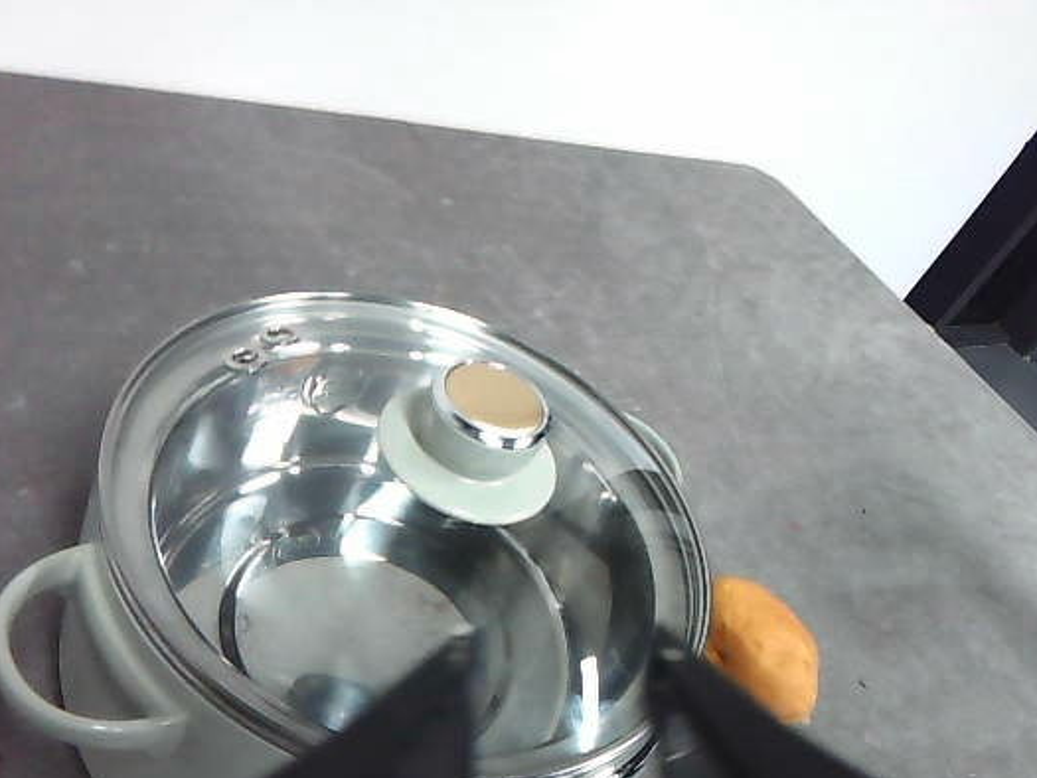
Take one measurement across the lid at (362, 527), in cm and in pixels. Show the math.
True span ≈ 23.7 cm
Endpoints: (99, 468), (708, 606)
Apparent span = √((708 - 99)² + (606 - 468)²) = 624 px
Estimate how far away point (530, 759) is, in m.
0.302
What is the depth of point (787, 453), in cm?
72.6
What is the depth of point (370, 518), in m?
0.445
